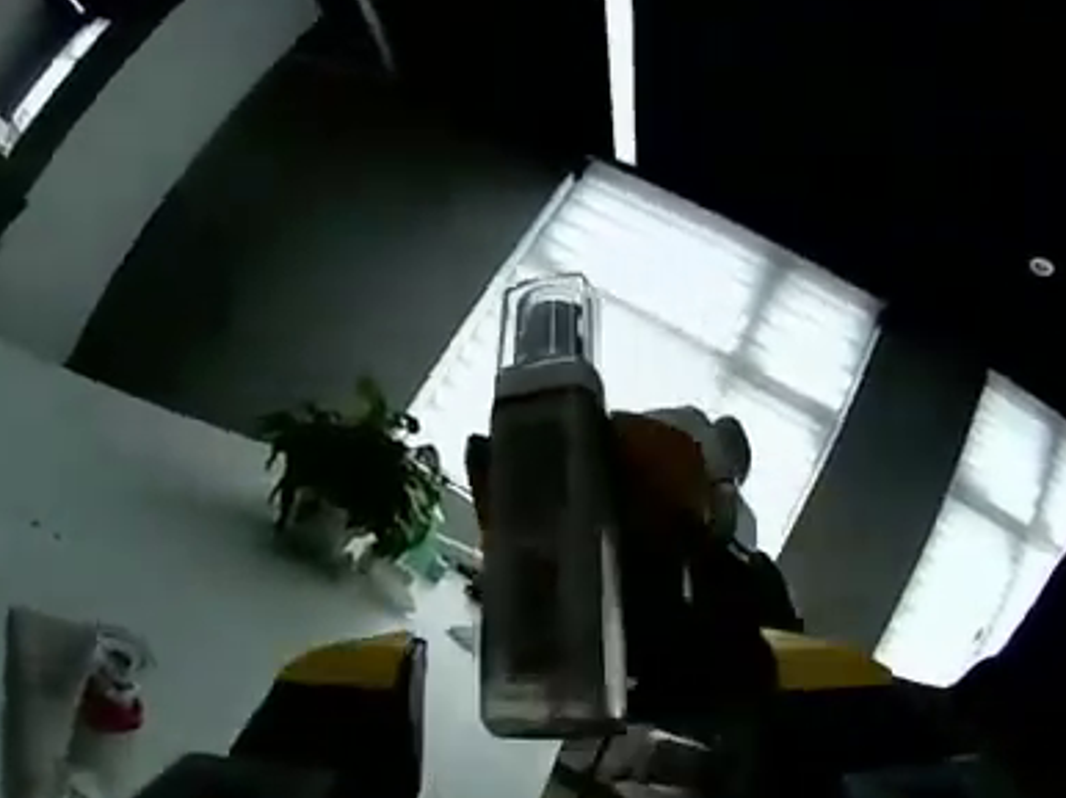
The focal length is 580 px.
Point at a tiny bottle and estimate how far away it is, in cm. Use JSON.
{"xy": [548, 639], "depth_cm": 11.1}
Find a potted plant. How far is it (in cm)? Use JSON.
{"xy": [352, 473], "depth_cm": 99.3}
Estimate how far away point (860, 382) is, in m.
2.50
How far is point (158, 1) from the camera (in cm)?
176.8
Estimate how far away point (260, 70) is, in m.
2.40
